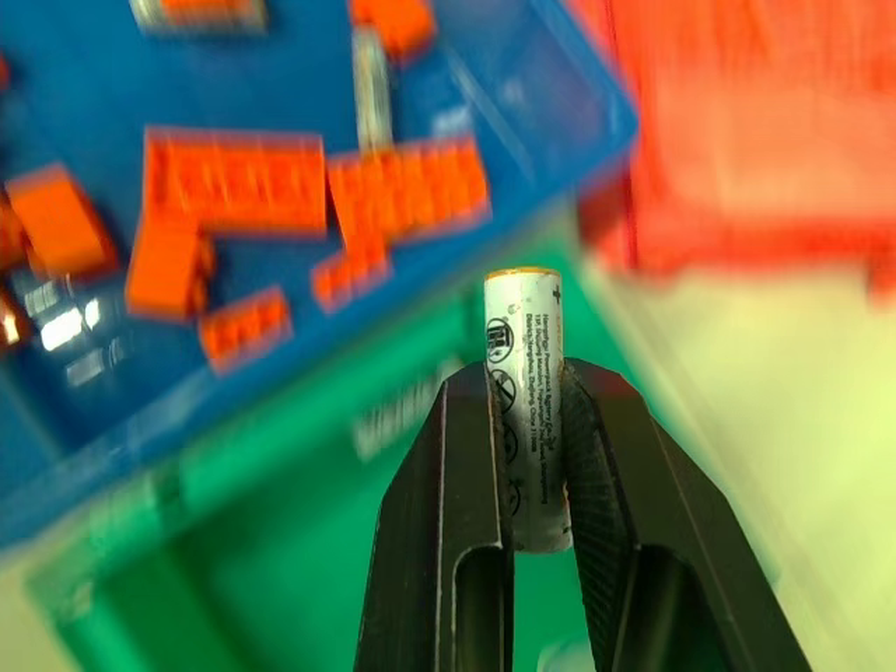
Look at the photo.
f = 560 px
Input: In this picture, how far from the camera is the rounded orange plastic block located at x=66, y=237, in centimetres?
Output: Approximately 18.3 cm
Input: Can you estimate how long the long orange block located at x=238, y=182 is, in centimetres?
Output: Approximately 6.2 cm
Input: Camera-wise, the long orange block located at x=238, y=182 or the small silvery cylindrical battery located at x=524, y=297, which is closer?
Output: The small silvery cylindrical battery
